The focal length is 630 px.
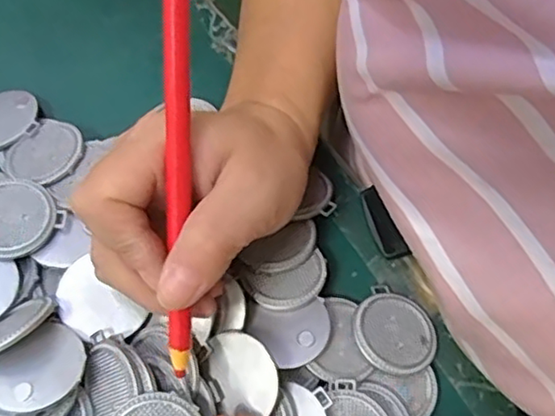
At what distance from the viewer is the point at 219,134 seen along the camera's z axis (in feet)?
0.781

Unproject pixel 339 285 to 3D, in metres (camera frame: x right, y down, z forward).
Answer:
(0.030, 0.038, 0.310)

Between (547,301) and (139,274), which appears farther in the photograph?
(139,274)

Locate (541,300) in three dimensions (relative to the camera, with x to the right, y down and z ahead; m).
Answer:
(0.086, 0.030, 0.206)

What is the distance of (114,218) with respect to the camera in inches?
8.45

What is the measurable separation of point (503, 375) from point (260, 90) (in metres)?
0.154

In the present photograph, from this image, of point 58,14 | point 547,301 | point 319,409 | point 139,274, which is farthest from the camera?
point 58,14

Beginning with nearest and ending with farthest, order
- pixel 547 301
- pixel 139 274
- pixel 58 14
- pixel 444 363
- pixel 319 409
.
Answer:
pixel 547 301 < pixel 139 274 < pixel 319 409 < pixel 444 363 < pixel 58 14

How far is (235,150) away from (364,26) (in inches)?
2.67

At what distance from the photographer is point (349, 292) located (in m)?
0.309

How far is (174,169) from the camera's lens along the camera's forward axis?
0.224 metres

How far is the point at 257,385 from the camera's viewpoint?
259 millimetres

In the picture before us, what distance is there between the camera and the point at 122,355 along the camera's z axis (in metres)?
0.254

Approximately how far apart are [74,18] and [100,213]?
20.6 cm

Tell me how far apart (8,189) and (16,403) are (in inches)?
4.11

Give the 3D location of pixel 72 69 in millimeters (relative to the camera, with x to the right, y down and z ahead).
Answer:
(-116, -78, 354)

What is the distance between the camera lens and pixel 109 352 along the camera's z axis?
0.260 metres

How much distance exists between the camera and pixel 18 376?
0.250m

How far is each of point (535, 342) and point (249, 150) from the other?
0.120 meters

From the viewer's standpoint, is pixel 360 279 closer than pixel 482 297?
No

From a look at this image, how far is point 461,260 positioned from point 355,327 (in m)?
0.080

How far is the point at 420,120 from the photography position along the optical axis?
22.4 centimetres

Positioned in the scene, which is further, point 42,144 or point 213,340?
point 42,144
